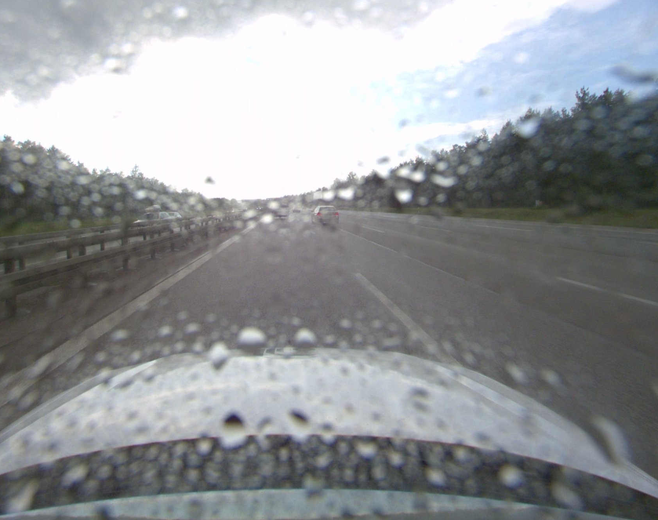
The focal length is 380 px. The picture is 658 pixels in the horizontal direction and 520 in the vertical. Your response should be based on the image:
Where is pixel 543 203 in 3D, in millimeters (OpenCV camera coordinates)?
(22208, -6215, 43160)

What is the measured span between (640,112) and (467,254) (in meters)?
51.2

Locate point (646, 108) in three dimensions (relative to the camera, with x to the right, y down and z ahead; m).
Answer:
(36.07, -17.61, 47.20)

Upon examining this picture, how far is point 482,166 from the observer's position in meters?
60.5

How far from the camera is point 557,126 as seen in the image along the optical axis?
165 feet

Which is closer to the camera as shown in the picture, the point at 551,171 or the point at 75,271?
the point at 75,271

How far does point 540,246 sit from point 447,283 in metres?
7.98

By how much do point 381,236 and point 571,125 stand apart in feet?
146

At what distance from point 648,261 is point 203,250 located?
12574 mm

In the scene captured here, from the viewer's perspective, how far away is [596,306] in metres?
6.15

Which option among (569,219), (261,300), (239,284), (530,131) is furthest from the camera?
(530,131)

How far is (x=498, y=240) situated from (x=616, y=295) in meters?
9.87

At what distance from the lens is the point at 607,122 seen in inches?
1823

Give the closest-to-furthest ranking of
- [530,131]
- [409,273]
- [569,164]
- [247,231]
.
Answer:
[409,273] < [247,231] < [569,164] < [530,131]

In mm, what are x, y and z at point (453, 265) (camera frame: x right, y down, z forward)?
(2930, 75, 9899)

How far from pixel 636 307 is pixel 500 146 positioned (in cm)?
6338

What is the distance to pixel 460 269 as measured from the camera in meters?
9.24

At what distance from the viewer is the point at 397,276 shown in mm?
8252

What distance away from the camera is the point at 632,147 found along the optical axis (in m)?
40.4

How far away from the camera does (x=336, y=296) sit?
6.51m

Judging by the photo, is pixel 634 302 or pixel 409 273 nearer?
pixel 634 302

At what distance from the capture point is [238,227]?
27.5 m

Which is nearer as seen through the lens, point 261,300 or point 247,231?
point 261,300
